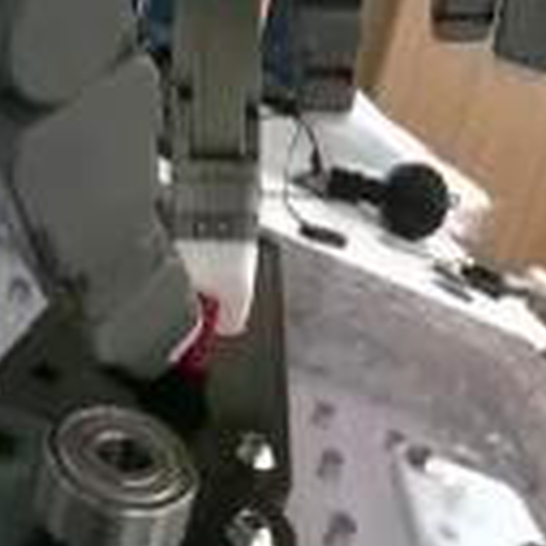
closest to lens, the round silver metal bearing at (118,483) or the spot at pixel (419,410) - The round silver metal bearing at (118,483).
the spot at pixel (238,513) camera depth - 11cm.
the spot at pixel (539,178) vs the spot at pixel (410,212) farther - The spot at pixel (539,178).
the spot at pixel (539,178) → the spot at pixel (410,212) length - 190cm.
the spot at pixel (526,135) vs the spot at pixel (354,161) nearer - The spot at pixel (354,161).
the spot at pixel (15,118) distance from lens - 7cm.
